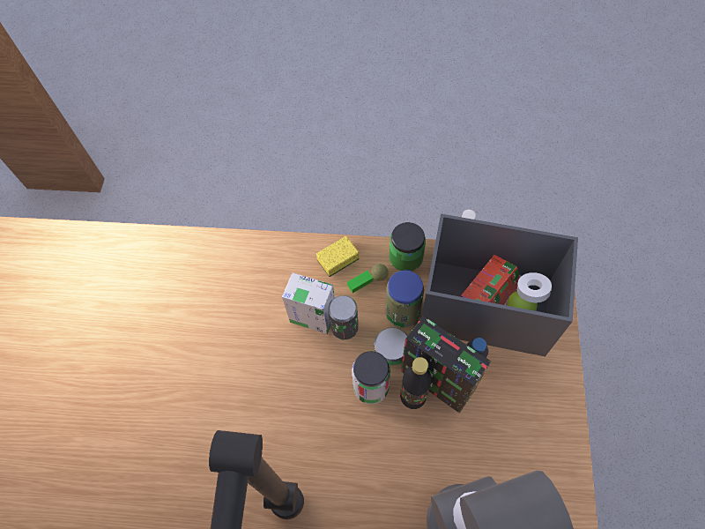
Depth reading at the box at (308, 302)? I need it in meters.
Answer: ~1.35 meters.
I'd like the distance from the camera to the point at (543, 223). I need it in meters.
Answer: ~2.62 meters.
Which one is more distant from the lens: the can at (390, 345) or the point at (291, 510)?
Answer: The can at (390, 345).
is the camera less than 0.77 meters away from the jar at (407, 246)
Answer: No.
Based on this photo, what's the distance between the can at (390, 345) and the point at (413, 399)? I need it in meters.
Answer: ~0.15 meters.
